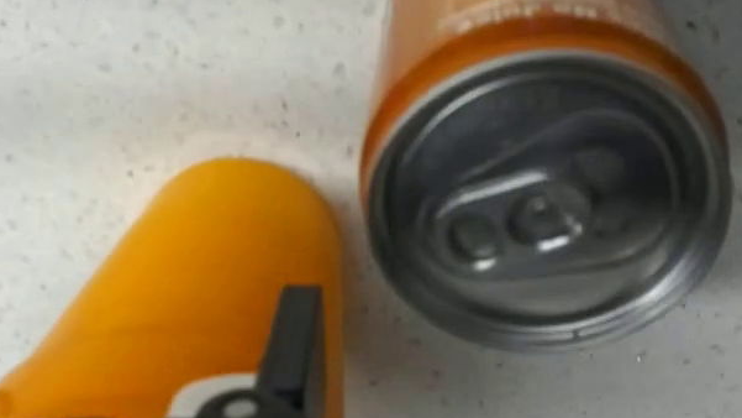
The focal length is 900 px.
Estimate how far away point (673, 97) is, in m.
0.12
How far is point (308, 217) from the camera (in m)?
0.24
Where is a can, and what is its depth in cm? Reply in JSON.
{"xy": [545, 149], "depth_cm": 12.8}
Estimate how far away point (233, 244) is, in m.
0.21
